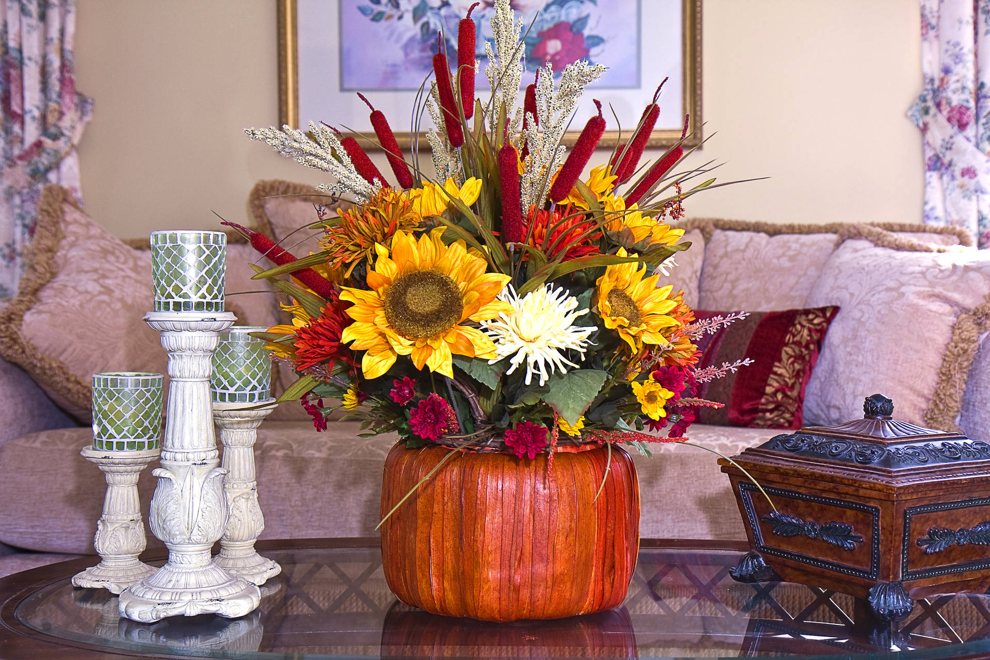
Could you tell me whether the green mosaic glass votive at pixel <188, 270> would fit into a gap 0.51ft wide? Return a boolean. True
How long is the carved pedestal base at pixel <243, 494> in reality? 0.6ft
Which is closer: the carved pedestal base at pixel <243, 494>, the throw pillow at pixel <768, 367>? The carved pedestal base
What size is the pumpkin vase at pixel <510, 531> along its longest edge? 0.7ft
